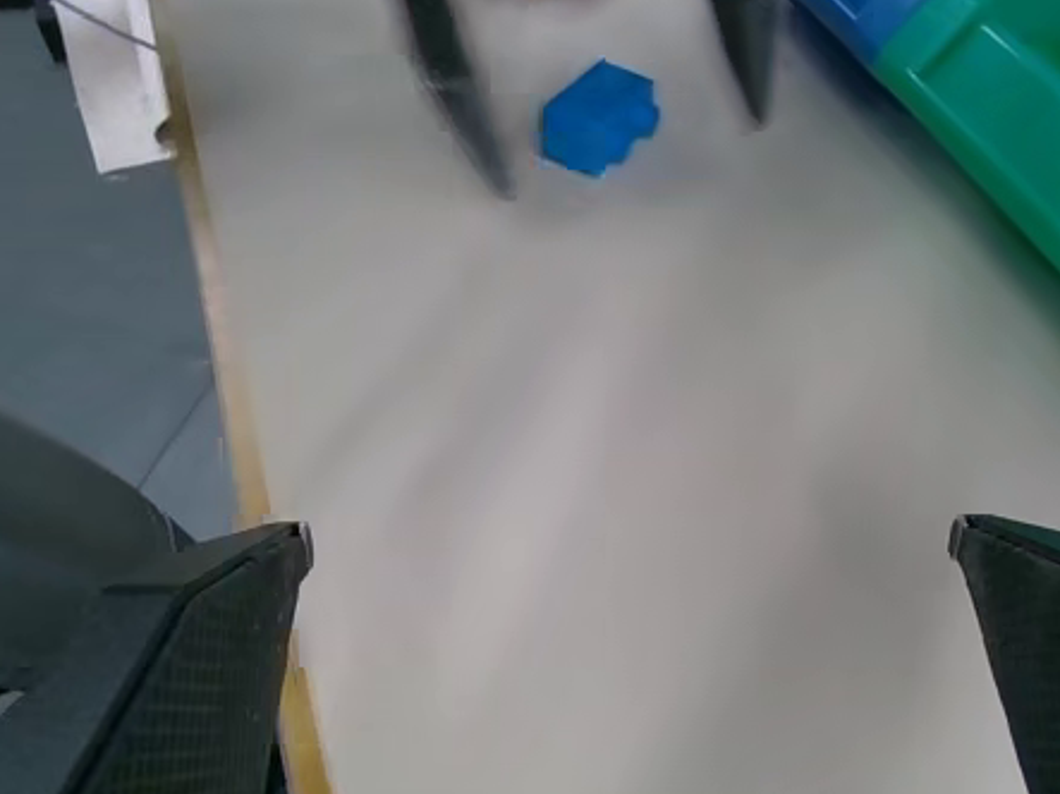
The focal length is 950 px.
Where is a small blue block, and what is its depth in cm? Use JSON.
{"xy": [601, 115], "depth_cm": 26.1}
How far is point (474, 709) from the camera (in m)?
0.18
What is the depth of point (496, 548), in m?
0.21
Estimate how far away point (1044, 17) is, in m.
0.25
